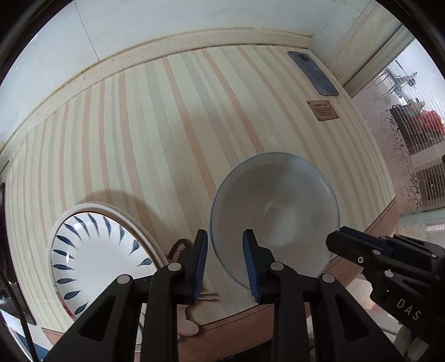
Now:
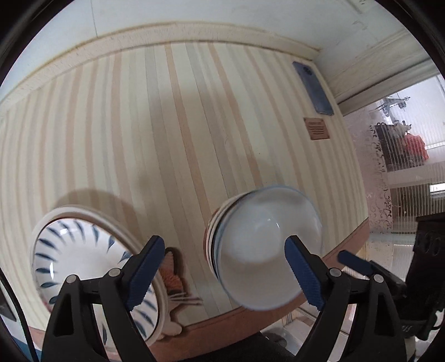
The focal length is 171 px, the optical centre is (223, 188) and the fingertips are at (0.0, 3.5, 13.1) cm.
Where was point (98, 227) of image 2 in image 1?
[110, 219]
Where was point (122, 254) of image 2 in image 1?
[133, 244]
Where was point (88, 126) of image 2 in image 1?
[102, 137]
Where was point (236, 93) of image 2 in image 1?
[234, 88]
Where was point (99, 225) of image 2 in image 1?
[109, 216]
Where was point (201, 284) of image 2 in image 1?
[216, 278]
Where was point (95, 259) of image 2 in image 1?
[109, 252]
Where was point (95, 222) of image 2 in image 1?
[107, 215]
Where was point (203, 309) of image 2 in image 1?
[220, 305]
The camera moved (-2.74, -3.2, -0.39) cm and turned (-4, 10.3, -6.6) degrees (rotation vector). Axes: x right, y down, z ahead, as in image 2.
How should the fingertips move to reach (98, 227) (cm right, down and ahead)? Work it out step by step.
In image 1: (110, 219)
Lens distortion: large, but it has little effect on this depth
Corrected for the turn = (110, 219) rotated by (4, -10.3, 6.6) degrees = (58, 194)
Shift in x = 58 − 98 = -40 px
Pixels from centre = 58 − 223 = -165 px
Depth = (focal length × move right − pixels from centre × move ahead) ÷ shift = (171 × (-2.74) − (-165) × (-0.39)) ÷ (-40) = (-468.54 − 64.35) ÷ (-40) = -532.89 ÷ (-40) = 13.3 cm
Right of the camera ≈ -12.4 cm
Down from the camera ≈ 3.8 cm
From the fingertips = (right, down, depth) − fingertips = (-12.4, 3.8, 13.3) − (0.0, 3.5, 13.1) = (-12.4, 0.3, 0.2) cm
Between the fingers? no
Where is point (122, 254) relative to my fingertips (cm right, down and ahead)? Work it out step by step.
In image 1: (133, 244)
Lens distortion: too large to triangulate
Depth by eye ≈ 15.0 cm
Right of the camera ≈ -10.8 cm
Down from the camera ≈ 7.1 cm
From the fingertips = (right, down, depth) − fingertips = (-10.8, 7.1, 15.0) − (0.0, 3.5, 13.1) = (-10.8, 3.6, 1.9) cm
Between the fingers? no
